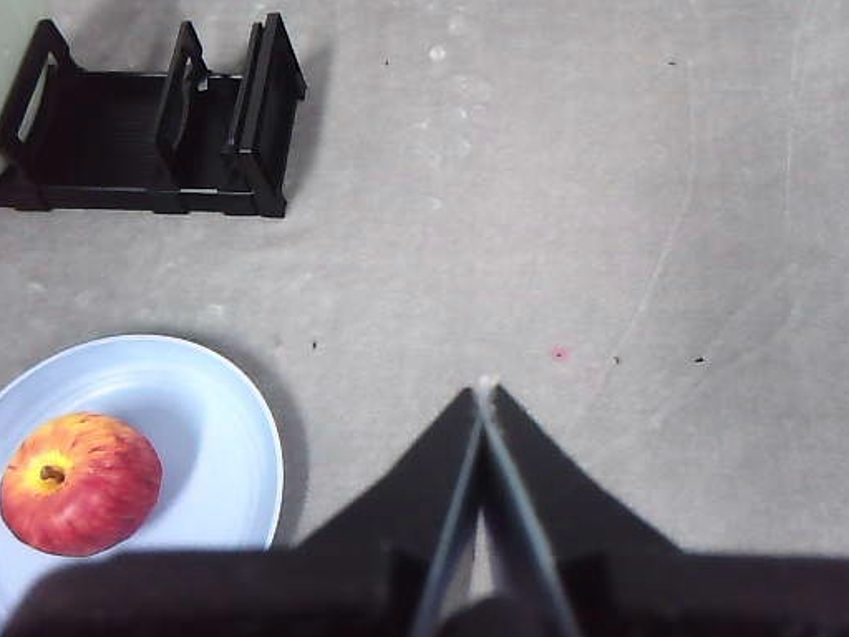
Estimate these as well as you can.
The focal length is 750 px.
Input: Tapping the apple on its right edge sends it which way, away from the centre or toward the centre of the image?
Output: Away from the centre.
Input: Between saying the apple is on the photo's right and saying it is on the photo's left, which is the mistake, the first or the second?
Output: The first.
